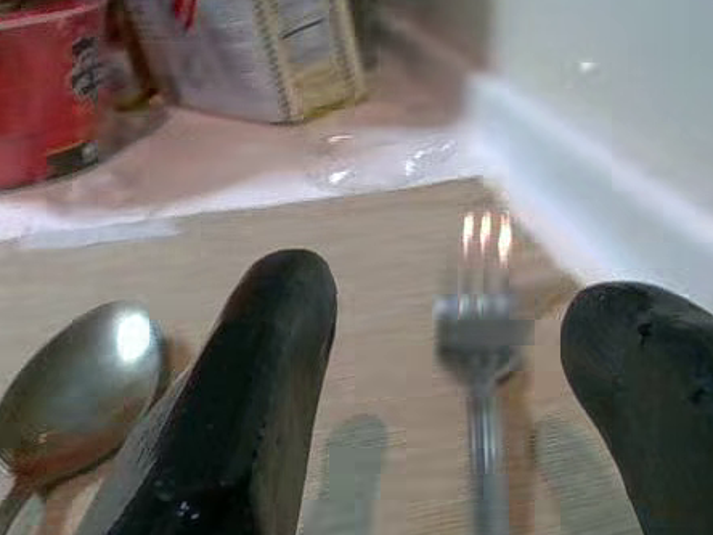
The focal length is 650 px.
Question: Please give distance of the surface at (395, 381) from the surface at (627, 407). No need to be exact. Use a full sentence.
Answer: The Euclidean distance from the surface at (395, 381) to the surface at (627, 407) measures 115 mm.

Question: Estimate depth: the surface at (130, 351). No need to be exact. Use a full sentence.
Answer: As far as I can tell, the surface at (130, 351) is 206 mm from the camera.

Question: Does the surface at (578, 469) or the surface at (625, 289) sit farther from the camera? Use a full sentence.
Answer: In terms of distance to the camera, between the surface at (578, 469) and the surface at (625, 289) the larger belongs to the surface at (578, 469).

